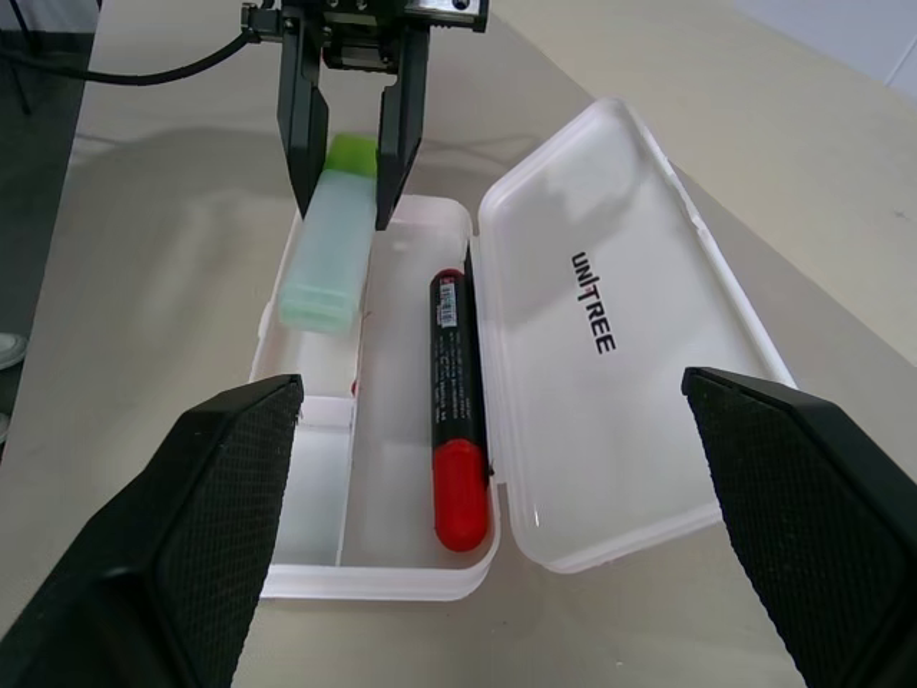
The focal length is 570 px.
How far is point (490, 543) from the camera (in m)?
0.20
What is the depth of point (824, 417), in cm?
7.2
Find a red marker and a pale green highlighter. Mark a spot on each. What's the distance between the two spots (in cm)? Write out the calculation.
Red marker: at (460, 462), depth ≈ 21.0 cm
Pale green highlighter: at (325, 273), depth ≈ 19.1 cm
Difference across the image ≈ 8.1 cm
Depth difference = 21.0 − 19.1 = 1.9 cm
Total distance = √(difference across the image² + depth difference²) = √(8.1² + 1.9²) = 8.3 cm
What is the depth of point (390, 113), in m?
0.21
